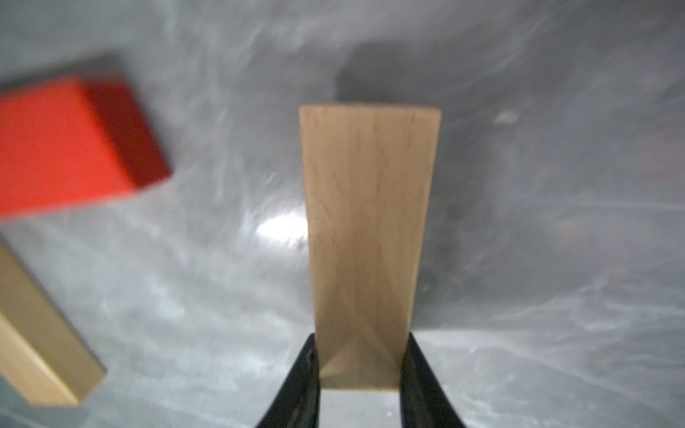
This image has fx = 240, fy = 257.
Q1. what in-plane offset gets the end effector aligned with the red block in the wrist cam view
(Unit: centimetres)
A1. 7.7 cm left and 7.1 cm up

